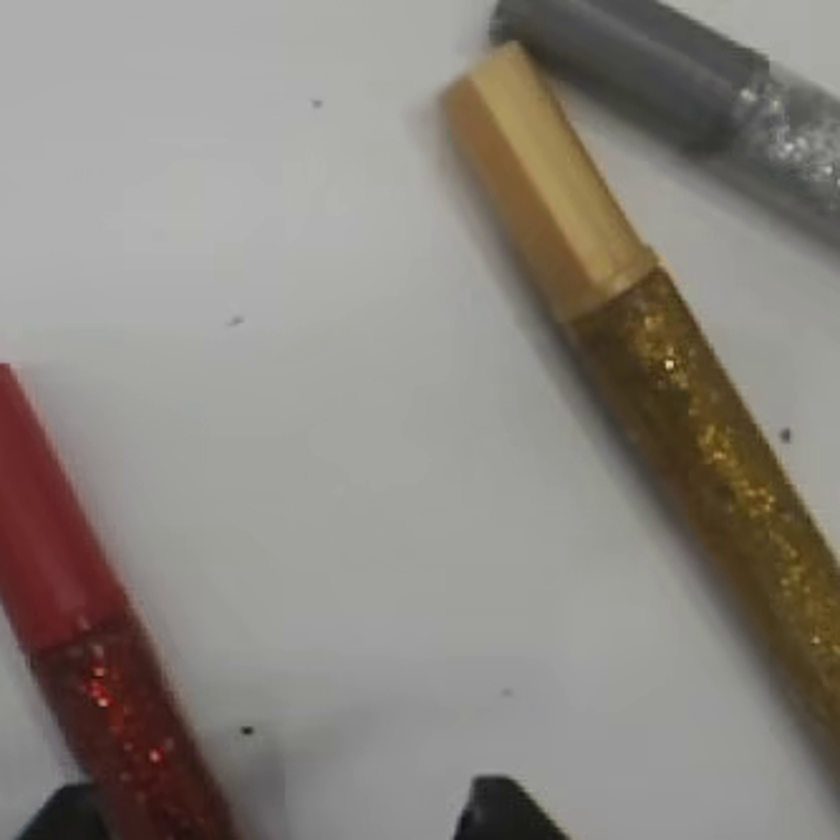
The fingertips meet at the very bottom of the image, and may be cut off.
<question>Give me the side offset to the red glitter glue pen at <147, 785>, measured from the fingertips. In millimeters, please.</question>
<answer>15 millimeters left.</answer>
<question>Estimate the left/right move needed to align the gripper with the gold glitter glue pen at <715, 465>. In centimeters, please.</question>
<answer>5.6 centimeters right.</answer>
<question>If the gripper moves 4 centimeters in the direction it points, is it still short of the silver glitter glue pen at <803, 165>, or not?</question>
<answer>Yes.</answer>
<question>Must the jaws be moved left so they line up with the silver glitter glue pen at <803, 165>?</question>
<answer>No.</answer>
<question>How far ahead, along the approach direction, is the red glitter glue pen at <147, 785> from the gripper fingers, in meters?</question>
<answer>Around 0.020 meters.</answer>
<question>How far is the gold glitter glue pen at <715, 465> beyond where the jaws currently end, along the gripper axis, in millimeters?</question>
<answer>Around 45 millimeters.</answer>
